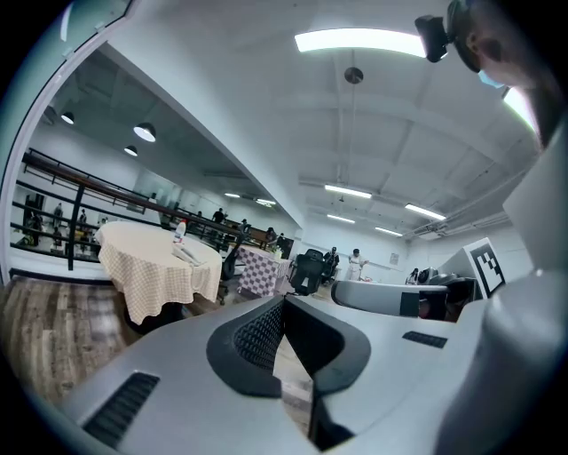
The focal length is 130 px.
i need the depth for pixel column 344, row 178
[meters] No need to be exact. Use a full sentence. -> The distance from the camera to pixel column 344, row 178 is 4.00 m.
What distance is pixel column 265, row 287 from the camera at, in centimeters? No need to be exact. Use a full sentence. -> In this image, the depth of pixel column 265, row 287 is roughly 196 cm.
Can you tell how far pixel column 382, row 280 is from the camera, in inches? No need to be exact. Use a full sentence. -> The camera sees pixel column 382, row 280 at a depth of 205 in.
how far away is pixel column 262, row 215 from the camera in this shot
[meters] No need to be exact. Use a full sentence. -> In camera coordinates, pixel column 262, row 215 has a depth of 6.14 m.
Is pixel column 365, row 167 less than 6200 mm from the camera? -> Yes
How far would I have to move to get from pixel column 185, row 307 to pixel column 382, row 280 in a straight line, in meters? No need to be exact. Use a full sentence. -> The segment joining pixel column 185, row 307 and pixel column 382, row 280 has a length of 7.16 m.
